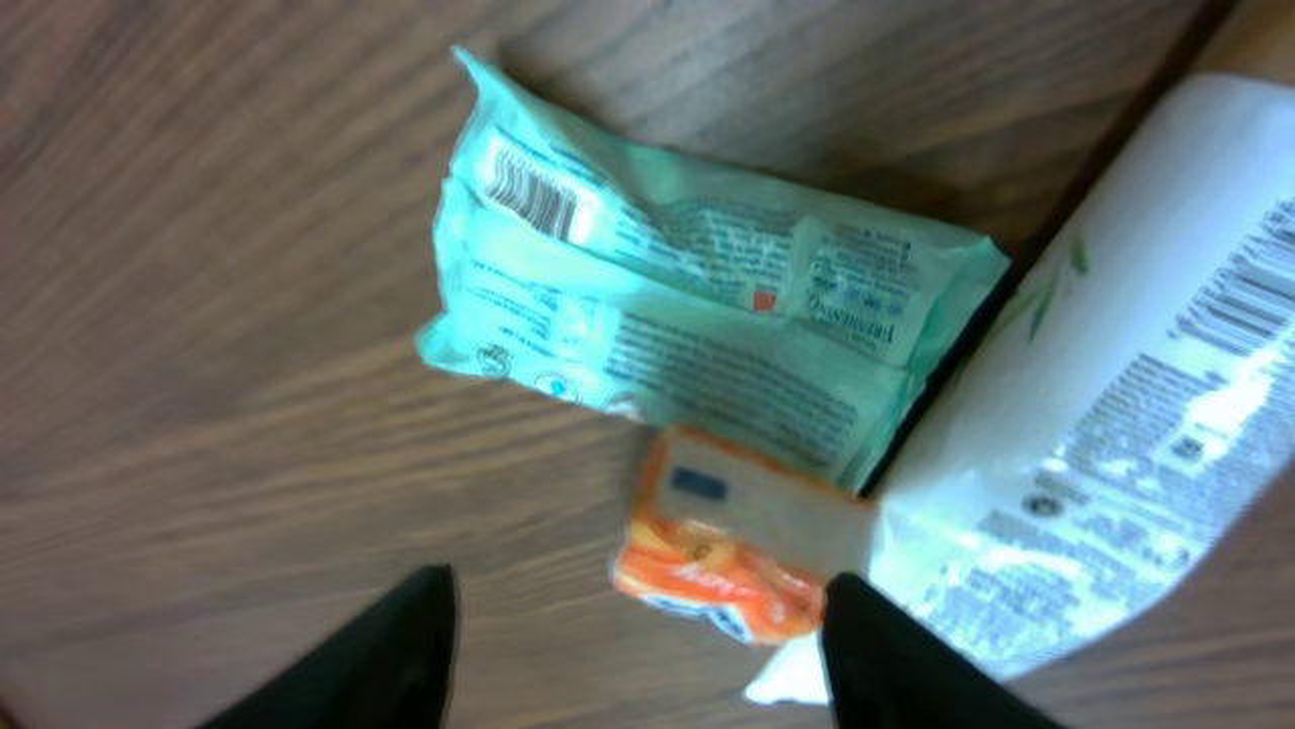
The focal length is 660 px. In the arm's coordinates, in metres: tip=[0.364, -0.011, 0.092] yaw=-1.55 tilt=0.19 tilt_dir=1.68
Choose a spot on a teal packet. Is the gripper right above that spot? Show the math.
Teal packet: at (676, 290)
Spot straight below the gripper: (698, 383)
Gap right in the picture ≈ -0.006 m
Gap up in the picture ≈ 0.023 m
Picture right, in the arm's axes = (cos(yaw), sin(yaw)) = (cos(-1.55), sin(-1.55)) = (0.021, -1.000)
Picture up, in the arm's axes = (-sin(yaw), cos(yaw)) = (1.000, 0.021)
Move = gap right × picture right + gap up × picture up = -0.006 × (0.021, -1.000) + 0.023 × (1.000, 0.021) = (0.023, 0.006) m
New position = tip + move = (0.364, -0.011) + (0.023, 0.006) = (0.387, -0.005) m
Length of the move = √(0.023² + 0.006²) = 0.024 m
Lined up (within 0.02 m)? 0.024 ≥ 0.02, so no
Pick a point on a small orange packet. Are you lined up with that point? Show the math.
Small orange packet: at (743, 533)
Spot straight below the gripper: (698, 383)
Gap right in the picture ≈ 0.013 m
Gap up in the picture ≈ -0.030 m
Picture right, in the arm's axes = (cos(yaw), sin(yaw)) = (cos(-1.55), sin(-1.55)) = (0.021, -1.000)
Picture up, in the arm's axes = (-sin(yaw), cos(yaw)) = (1.000, 0.021)
Move = gap right × picture right + gap up × picture up = 0.013 × (0.021, -1.000) + (-0.030) × (1.000, 0.021) = (-0.030, -0.014) m
New position = tip + move = (0.364, -0.011) + (-0.030, -0.014) = (0.334, -0.025) m
Length of the move = √((-0.030)² + (-0.014)²) = 0.033 m
Lined up (within 0.02 m)? 0.033 ≥ 0.02, so no
